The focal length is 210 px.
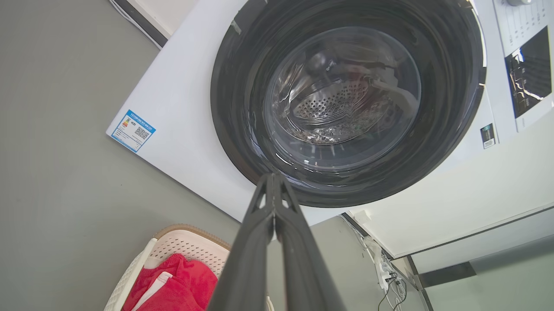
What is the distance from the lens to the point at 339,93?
0.428 metres

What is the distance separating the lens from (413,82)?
366 mm

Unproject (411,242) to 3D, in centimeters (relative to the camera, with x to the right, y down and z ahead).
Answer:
(98.9, 66.8, 149.0)

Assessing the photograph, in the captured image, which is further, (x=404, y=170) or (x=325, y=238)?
(x=325, y=238)

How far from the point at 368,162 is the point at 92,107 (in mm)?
692

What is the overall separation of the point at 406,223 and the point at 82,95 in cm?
171.4

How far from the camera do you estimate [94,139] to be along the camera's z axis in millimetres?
493

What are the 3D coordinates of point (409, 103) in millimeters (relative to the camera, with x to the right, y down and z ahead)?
(255, -87, 392)

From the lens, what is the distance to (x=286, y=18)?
0.312m

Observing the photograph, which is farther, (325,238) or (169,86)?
(325,238)

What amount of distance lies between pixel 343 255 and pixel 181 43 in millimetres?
1199

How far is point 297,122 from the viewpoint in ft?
1.526

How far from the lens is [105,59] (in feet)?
2.091

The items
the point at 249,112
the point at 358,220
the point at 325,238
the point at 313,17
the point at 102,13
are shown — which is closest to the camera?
the point at 313,17

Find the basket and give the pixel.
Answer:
(182, 243)

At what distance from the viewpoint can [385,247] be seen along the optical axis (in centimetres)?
156.8

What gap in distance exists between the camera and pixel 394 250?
1.580 m

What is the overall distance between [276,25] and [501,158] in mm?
1376
